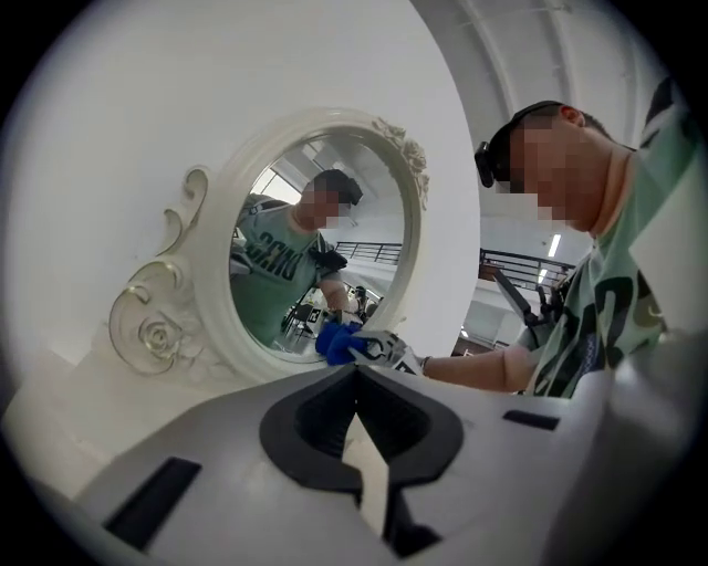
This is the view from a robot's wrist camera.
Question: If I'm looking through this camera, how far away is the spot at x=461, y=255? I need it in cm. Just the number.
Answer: 95.9

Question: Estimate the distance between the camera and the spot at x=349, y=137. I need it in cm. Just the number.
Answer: 30.1

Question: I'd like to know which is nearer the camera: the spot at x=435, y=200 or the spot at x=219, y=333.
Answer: spot at x=219, y=333

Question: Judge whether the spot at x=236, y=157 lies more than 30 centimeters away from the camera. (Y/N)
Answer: N

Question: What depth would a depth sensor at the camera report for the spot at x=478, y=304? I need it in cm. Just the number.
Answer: 330.2

